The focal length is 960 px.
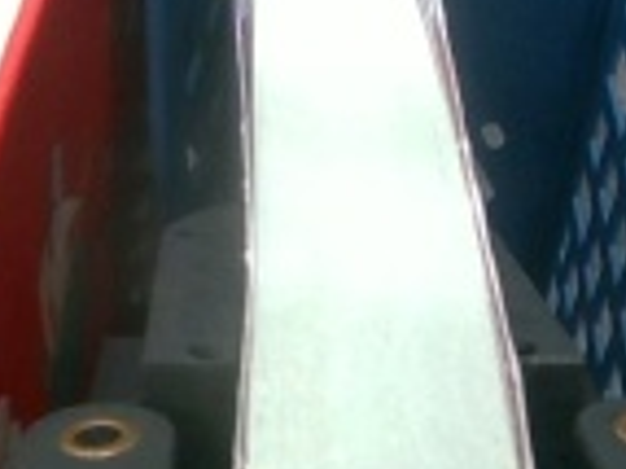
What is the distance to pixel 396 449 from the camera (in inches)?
2.76

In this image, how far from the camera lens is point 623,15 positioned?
0.682ft

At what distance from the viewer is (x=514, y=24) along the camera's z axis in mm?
234

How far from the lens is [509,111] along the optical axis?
0.251 meters

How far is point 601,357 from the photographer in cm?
20.8

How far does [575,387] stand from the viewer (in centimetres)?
7.9

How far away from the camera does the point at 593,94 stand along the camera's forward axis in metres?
0.233

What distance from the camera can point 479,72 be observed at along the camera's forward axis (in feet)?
0.800
